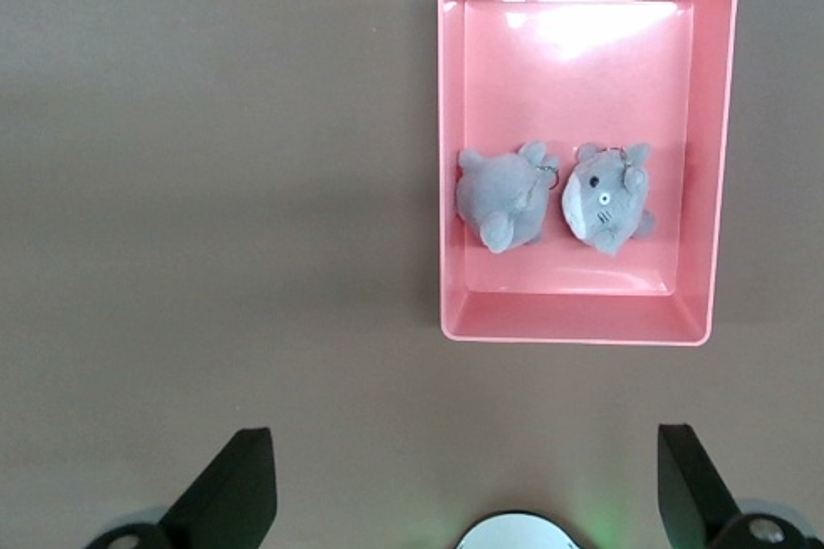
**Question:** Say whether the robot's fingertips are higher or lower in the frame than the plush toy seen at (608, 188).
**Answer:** Lower.

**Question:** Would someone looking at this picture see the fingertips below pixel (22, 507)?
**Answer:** No.

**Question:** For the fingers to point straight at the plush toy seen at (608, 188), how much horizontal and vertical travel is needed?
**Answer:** Right 10.3 cm, then up 2.2 cm.

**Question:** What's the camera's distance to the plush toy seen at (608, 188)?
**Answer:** Around 57.7 cm.

